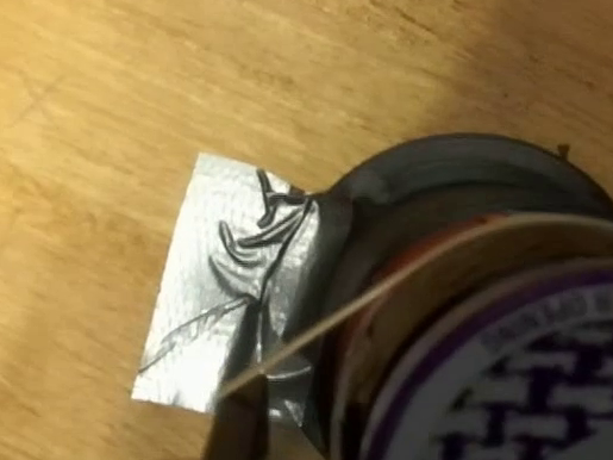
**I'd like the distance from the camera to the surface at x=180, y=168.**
9.4 in

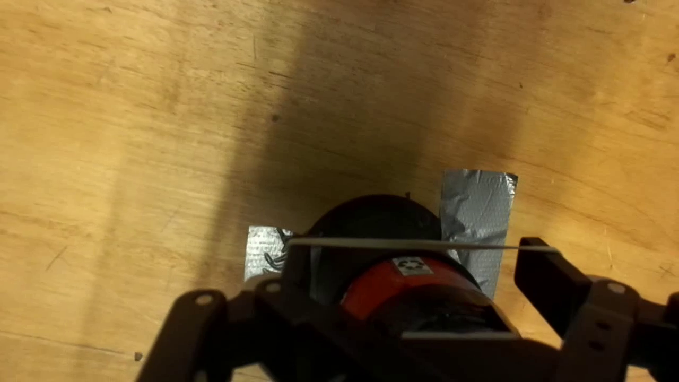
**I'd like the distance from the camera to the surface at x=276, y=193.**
9.1 in

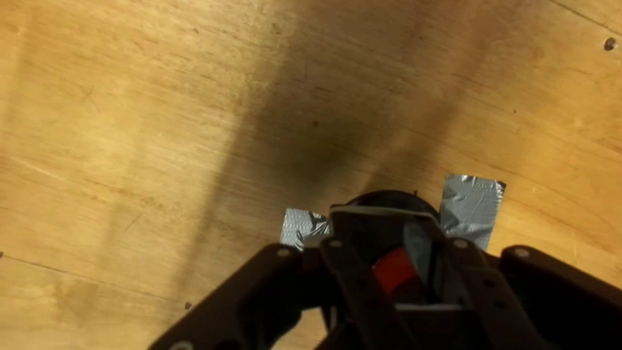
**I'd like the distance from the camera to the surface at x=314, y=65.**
9.7 in

